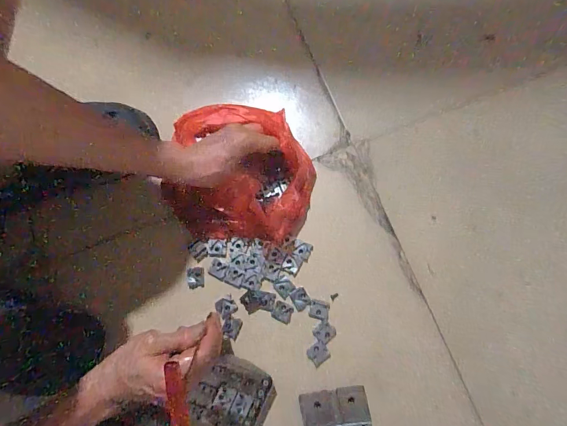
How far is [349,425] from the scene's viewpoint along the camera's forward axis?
407 millimetres

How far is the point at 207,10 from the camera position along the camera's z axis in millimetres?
649

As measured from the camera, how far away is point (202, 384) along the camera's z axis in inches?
16.96

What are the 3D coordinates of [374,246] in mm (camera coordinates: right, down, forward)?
(130, 48, 500)

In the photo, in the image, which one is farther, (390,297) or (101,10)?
(101,10)

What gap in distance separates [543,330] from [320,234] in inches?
13.23

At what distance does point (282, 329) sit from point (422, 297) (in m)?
0.200

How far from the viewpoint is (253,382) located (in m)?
0.440

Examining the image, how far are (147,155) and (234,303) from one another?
227 millimetres

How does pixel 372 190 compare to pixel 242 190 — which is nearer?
pixel 242 190

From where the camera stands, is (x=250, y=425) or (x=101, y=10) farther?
(x=101, y=10)

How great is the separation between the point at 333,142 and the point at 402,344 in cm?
30.7

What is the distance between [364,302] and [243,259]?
0.180m

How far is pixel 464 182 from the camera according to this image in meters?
0.512

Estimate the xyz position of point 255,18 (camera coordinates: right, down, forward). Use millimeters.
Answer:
(-52, -359, 641)

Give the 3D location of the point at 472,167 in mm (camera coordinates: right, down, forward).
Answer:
(281, -67, 514)

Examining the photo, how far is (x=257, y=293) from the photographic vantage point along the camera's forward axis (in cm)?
48.7

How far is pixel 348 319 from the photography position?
0.479m

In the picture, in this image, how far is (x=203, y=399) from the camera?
0.429m

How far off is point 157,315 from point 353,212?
0.310 m

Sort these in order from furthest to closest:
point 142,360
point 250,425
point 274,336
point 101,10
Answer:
point 101,10, point 274,336, point 250,425, point 142,360

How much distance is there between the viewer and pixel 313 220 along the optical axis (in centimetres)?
50.8

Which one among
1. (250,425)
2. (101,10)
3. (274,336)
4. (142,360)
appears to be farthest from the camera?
(101,10)
